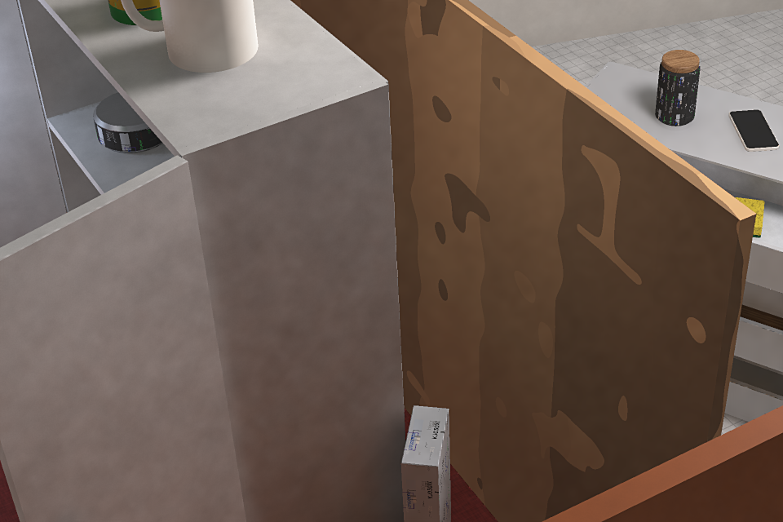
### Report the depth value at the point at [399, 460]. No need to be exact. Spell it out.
five feet

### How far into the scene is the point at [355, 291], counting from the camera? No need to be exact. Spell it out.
four feet

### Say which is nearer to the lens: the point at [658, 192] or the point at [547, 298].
the point at [658, 192]

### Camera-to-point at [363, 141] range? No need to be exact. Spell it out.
four feet

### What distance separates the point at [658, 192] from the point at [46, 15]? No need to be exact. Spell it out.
two feet

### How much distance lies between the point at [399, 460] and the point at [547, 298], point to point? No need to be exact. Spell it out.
one foot

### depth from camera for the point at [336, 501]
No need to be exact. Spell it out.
five feet

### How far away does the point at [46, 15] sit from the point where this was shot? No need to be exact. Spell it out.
five feet

